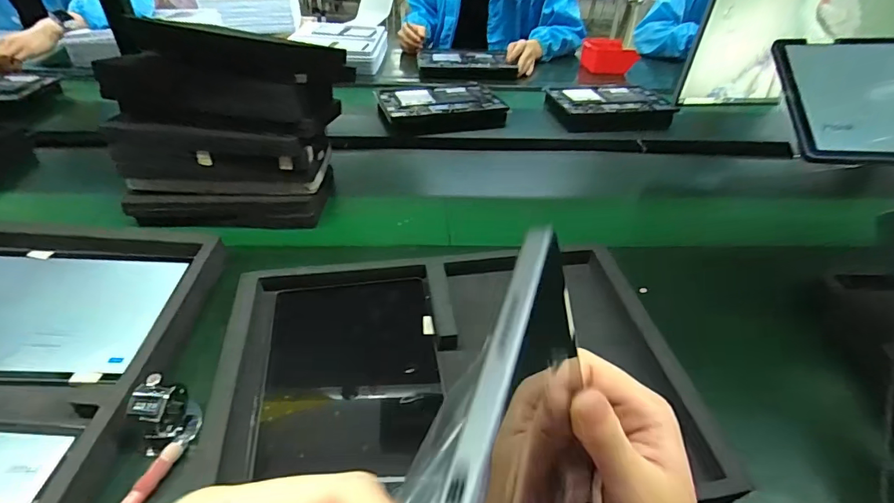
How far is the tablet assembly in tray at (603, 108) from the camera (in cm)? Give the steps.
Edges: (548, 111), (677, 108)
True size ≈ 31.5 cm
Size in the image = √((677 - 548)² + (111 - 108)²) = 129 px
Focal length ≈ 450 px
Depth = focal length · true size / size in the image = 450 · 31.5 / 129 = 109.9 cm
